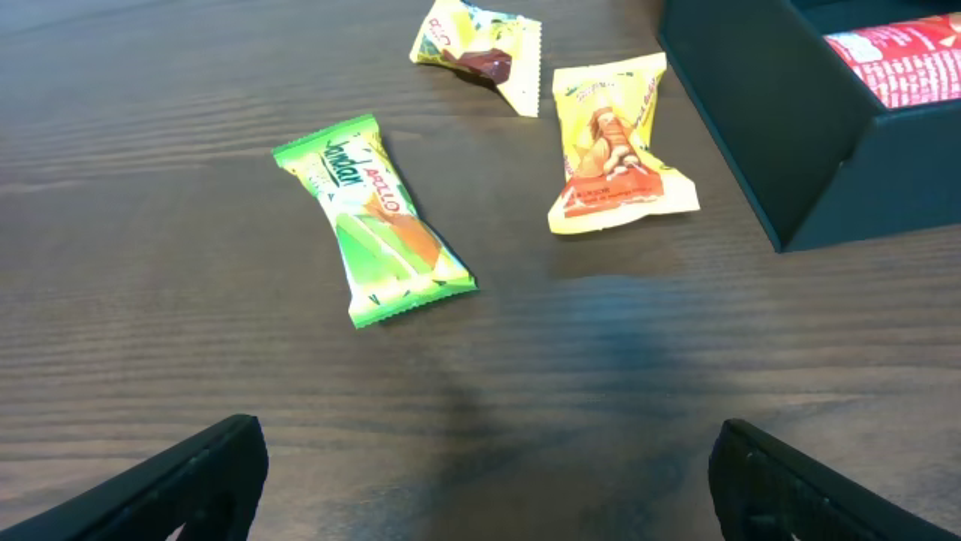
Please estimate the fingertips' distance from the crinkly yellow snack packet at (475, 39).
26.1 cm
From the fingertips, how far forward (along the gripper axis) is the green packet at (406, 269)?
12.0 cm
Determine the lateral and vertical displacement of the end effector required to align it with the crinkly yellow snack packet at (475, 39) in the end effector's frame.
Left by 0.5 cm / up by 6.9 cm
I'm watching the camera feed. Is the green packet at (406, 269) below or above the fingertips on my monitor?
Above
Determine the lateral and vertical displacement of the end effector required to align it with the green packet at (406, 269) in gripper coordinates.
Left by 3.3 cm / down by 2.1 cm
